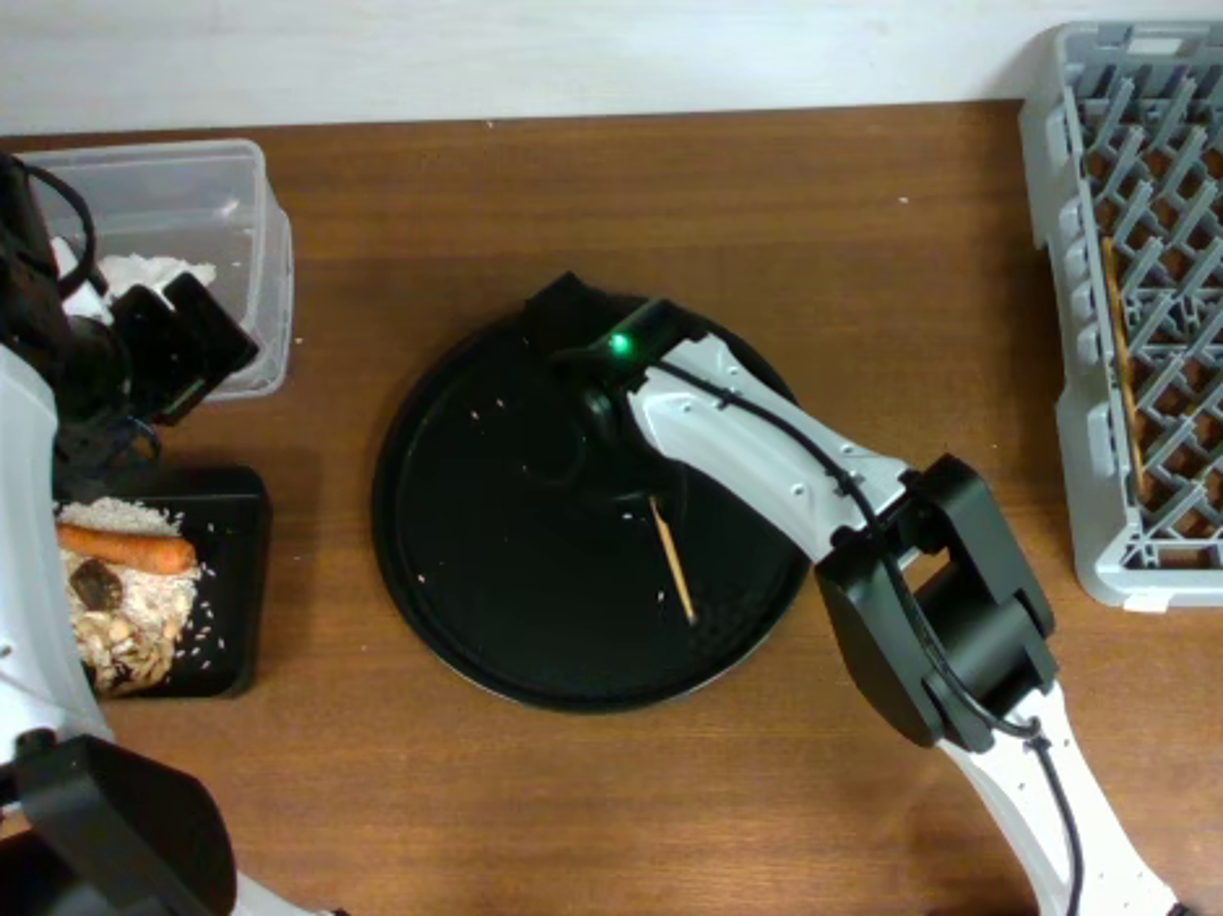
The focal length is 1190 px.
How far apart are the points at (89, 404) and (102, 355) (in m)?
0.030
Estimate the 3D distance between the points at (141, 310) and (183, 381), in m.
0.048
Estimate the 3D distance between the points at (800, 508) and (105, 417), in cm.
37.7
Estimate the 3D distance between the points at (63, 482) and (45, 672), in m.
0.300
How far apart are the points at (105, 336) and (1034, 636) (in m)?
0.505
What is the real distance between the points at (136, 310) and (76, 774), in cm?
34.7
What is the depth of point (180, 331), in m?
0.674
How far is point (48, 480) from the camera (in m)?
0.506
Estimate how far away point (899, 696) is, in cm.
57.4
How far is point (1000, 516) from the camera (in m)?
0.566
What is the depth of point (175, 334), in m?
0.674
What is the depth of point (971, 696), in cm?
57.7
